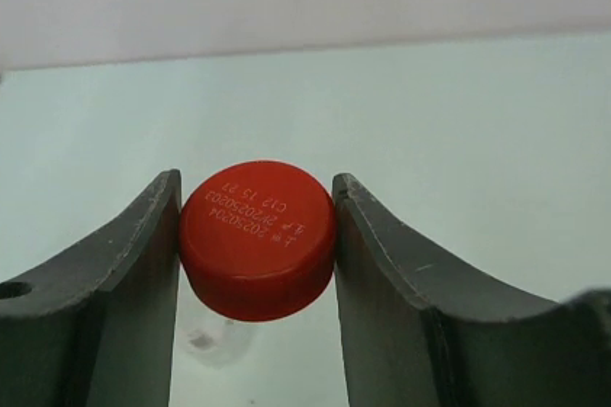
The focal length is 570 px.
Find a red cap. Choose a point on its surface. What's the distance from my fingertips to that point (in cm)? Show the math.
Where the fingertips would meet: at (258, 186), depth ≈ 14.9 cm
Red cap: at (259, 221), depth ≈ 13.5 cm
Ahead = object depth - fingertip depth = 13.5 - 14.9 = -1.4 cm
Right of the fingertips ≈ 0.0 cm
Down from the fingertips ≈ 0.7 cm
Distance = sqrt(ahead^2 + right^2 + down^2) = sqrt((-1.4)^2 + 0.0^2 + 0.7^2) = 1.6 cm
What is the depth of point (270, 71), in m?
0.779
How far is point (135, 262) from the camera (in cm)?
9.0
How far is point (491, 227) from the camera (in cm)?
54.7
